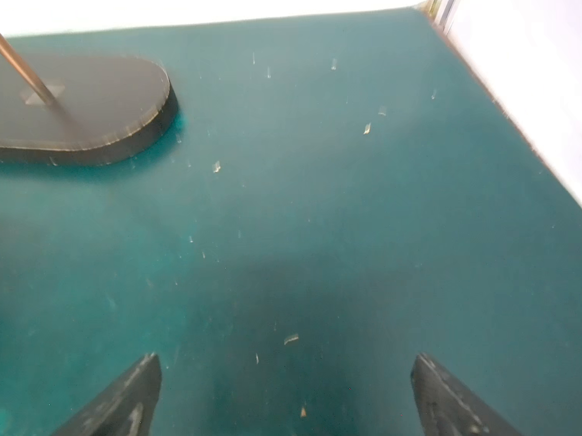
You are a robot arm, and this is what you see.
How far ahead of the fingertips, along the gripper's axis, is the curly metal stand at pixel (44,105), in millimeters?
190 millimeters
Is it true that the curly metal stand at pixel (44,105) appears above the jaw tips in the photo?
Yes
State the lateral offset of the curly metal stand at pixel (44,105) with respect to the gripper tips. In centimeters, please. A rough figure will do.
Left: 21 centimeters
